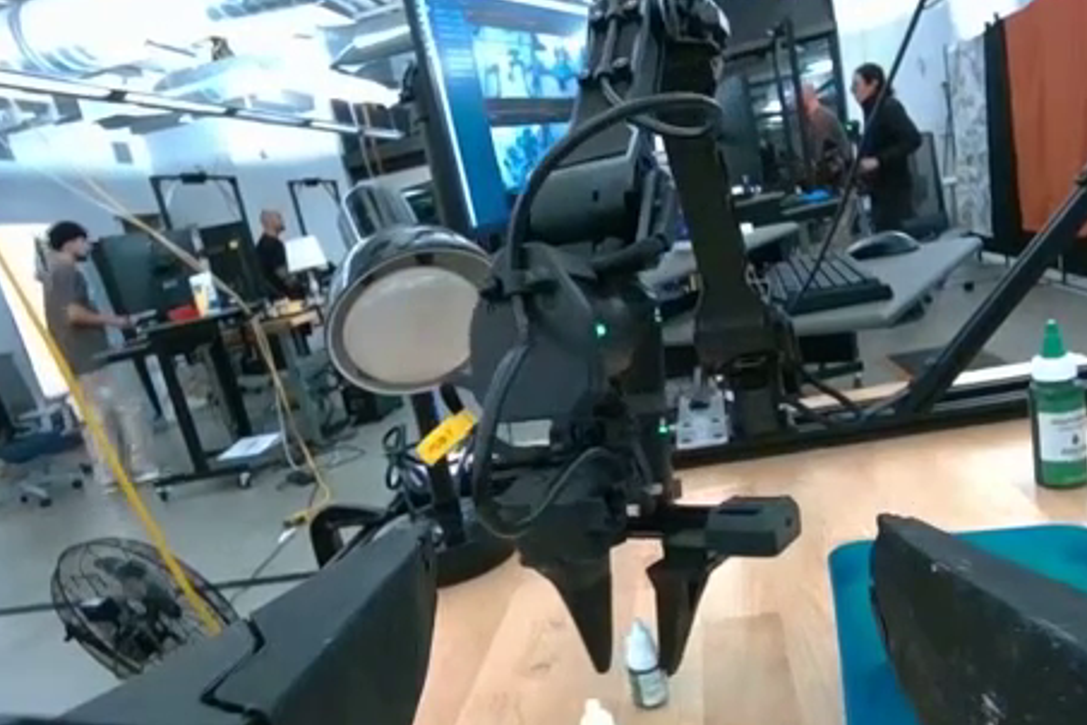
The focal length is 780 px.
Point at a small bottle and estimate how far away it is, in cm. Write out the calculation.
Location: (1057, 394)
Edges: (1054, 322), (1061, 488)
Apparent size = sqrt((1061 - 1054)^2 + (488 - 322)^2) = 166 px
Physical size ≈ 12.2 cm
Distance = focal length * physical size / apparent size = 780 * 12.2 / 166 = 57.3 cm
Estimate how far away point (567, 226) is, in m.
0.395
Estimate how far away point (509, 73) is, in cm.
133.0
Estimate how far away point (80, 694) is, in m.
2.147
